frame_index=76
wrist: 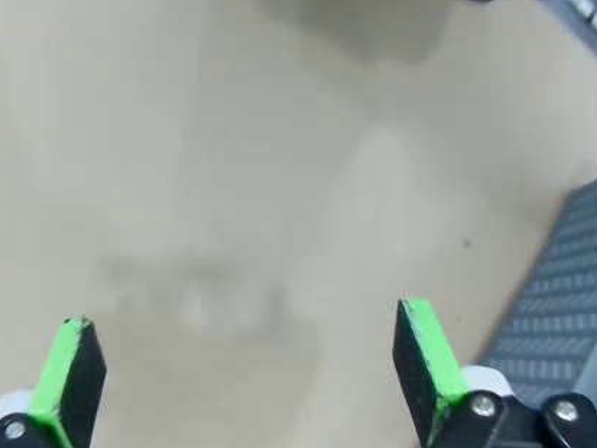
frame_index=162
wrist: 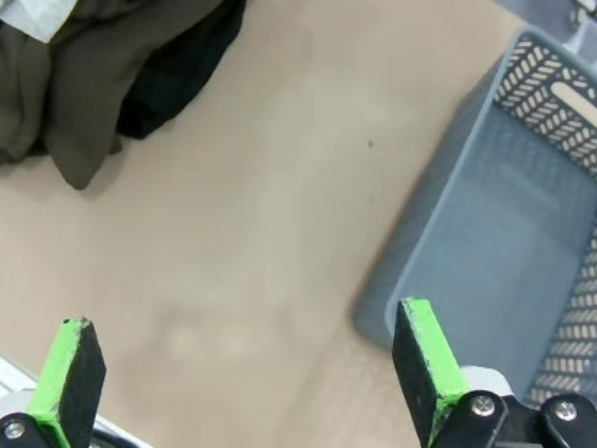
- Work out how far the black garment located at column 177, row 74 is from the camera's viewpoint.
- around 41.0 cm
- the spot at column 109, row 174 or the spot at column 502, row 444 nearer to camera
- the spot at column 502, row 444
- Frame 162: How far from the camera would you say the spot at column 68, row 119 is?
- around 37.5 cm
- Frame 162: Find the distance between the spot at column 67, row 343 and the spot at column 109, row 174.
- around 36.6 cm
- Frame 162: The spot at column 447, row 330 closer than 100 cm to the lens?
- yes
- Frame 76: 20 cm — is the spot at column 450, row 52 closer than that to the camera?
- no
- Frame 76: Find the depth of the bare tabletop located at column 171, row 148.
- around 33.9 cm
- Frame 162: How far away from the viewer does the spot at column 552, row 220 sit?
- around 51.9 cm
